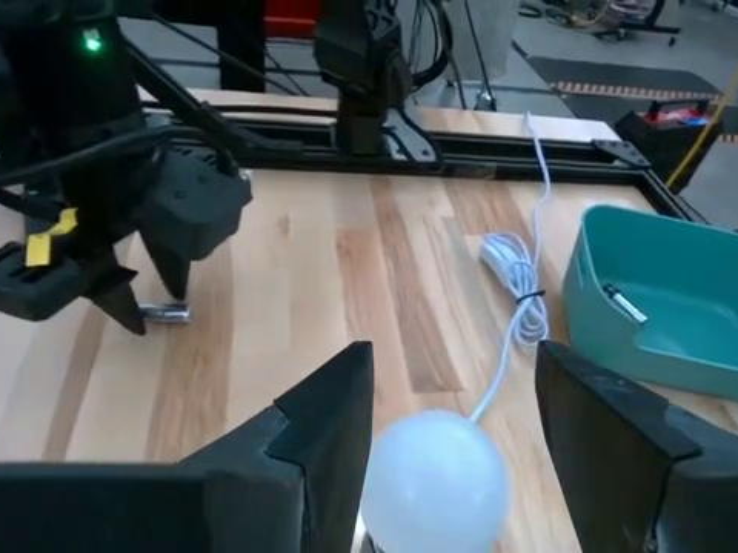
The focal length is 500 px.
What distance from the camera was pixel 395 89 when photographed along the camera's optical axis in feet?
1.731

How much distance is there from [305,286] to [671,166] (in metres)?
2.151

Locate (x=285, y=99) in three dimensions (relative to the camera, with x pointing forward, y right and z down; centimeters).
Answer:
(66.9, -11.0, -23.6)

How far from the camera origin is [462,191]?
56.9 cm

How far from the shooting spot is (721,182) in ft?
8.334

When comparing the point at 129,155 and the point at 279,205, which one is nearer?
the point at 129,155

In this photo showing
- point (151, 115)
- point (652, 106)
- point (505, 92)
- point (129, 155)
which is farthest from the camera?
point (505, 92)

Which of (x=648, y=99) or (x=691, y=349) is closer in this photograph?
(x=691, y=349)

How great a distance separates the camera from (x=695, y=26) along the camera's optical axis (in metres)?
4.701

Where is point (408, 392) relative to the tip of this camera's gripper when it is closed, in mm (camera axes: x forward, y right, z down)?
(260, 11, 67)

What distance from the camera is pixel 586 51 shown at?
12.216 feet

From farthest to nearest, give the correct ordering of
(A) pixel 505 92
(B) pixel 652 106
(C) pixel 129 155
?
(A) pixel 505 92 > (B) pixel 652 106 > (C) pixel 129 155

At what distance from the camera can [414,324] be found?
1.367 ft

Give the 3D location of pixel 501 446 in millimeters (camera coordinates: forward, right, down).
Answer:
(344, 94, 120)

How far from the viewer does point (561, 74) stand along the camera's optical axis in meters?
3.299

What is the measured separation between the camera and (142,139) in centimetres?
28.5

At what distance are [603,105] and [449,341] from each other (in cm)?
318.1

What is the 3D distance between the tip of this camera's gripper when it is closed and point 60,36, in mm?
248

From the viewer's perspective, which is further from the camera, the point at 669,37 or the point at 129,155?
the point at 669,37

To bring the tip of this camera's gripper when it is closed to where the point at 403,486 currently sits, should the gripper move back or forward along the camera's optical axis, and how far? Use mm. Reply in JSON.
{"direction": "forward", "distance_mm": 64}

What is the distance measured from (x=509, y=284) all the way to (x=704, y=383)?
0.173 metres

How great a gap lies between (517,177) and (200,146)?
1.203ft

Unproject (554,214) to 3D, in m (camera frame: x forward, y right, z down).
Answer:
(0.557, 0.213, -0.071)

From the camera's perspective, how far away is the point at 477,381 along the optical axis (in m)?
0.382

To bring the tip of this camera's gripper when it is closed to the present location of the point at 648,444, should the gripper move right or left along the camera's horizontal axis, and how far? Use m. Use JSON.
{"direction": "right", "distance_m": 0.017}

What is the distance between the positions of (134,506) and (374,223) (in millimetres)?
478

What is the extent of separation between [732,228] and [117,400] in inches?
105.84
